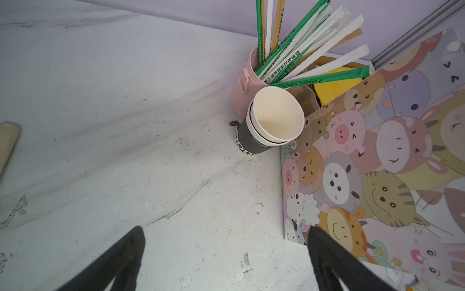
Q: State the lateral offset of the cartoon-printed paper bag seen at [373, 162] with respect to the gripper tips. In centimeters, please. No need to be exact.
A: Laterally, the cartoon-printed paper bag seen at [373, 162] lies away from the gripper tips by 17 cm to the right.
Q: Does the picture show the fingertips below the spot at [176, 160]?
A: Yes.
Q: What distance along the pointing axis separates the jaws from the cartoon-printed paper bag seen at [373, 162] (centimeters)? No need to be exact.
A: Along the gripper's pointing direction, the cartoon-printed paper bag seen at [373, 162] lies ahead of the fingertips by 9 cm.
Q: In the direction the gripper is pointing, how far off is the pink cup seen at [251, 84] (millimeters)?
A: Depth-wise, along the approach, the pink cup seen at [251, 84] lies in front of the fingers by 248 mm.
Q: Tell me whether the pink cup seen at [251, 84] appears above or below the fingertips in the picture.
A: In the picture, the pink cup seen at [251, 84] is above the fingertips.
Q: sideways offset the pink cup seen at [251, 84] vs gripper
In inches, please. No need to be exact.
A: For the fingers to line up with the pink cup seen at [251, 84], the hand should shift 2 in to the right.
